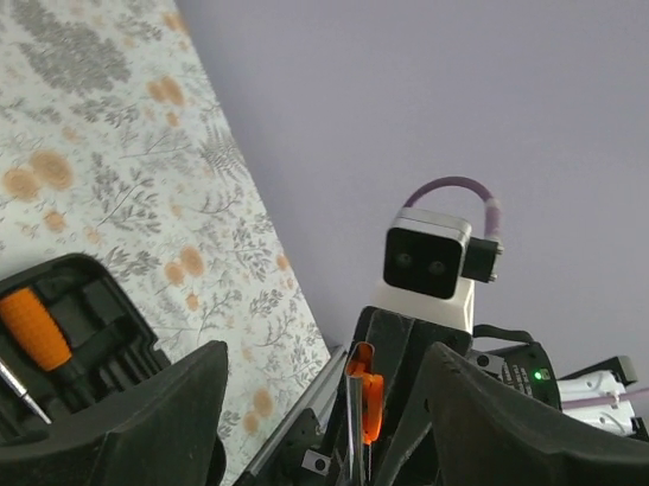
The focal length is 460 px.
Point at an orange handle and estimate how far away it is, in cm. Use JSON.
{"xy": [25, 314], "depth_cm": 33.1}
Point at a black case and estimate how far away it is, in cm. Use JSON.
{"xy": [103, 382], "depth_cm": 38.3}
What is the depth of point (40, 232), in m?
0.396
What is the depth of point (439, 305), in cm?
25.7
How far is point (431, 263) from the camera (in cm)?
25.0
